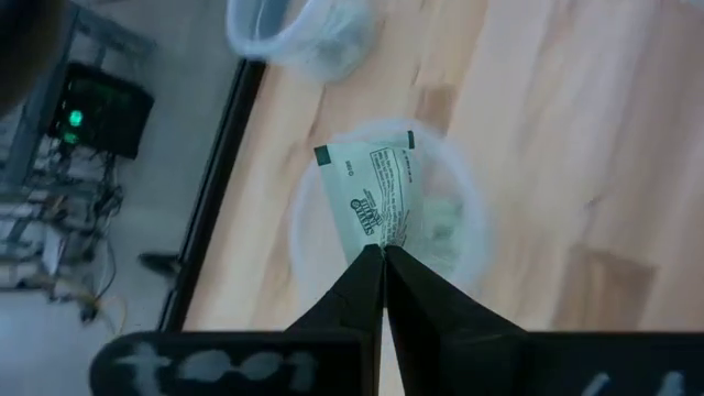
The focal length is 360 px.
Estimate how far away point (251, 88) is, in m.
0.382
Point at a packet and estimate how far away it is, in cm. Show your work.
Location: (370, 171)
Endpoints: (330, 206), (419, 183)
Apparent size = sqrt((419 - 330)^2 + (206 - 183)^2) = 92 px
Real size: about 3.0 cm
Depth = focal length * real size / apparent size = 360 * 3.0 / 92 = 11.7 cm
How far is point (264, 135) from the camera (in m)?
0.366
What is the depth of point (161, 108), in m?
2.084
